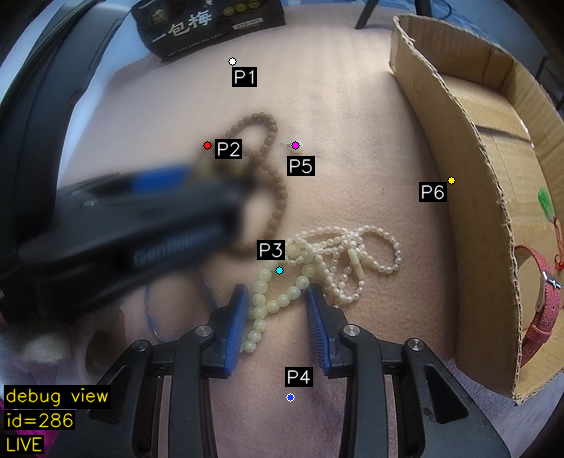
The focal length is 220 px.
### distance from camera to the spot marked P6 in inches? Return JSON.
{"answer_in": 3.6}

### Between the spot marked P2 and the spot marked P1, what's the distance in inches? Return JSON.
{"answer_in": 6.1}

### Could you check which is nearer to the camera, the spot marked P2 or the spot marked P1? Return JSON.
{"answer": "spot marked P2"}

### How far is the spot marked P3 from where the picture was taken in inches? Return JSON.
{"answer_in": 5.0}

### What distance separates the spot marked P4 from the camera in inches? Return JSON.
{"answer_in": 4.1}

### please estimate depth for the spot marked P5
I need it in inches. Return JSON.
{"answer_in": 5.5}

